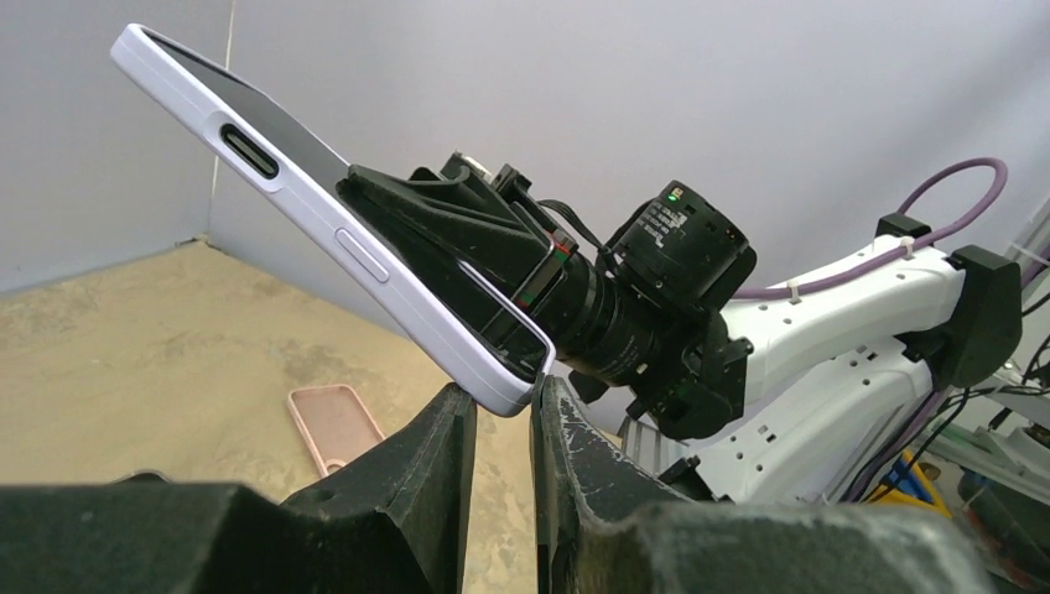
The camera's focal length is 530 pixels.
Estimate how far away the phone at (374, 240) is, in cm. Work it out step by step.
True size: about 13.9 cm
Opposite edges: (147, 28), (531, 386)
Size in the image = sqrt((531 - 147)^2 + (386 - 28)^2) = 525 px
Distance from the camera = focal length * true size / size in the image = 530 * 13.9 / 525 = 14.0 cm
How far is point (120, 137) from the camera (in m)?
0.642
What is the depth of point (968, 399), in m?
0.644
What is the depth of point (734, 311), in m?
0.357
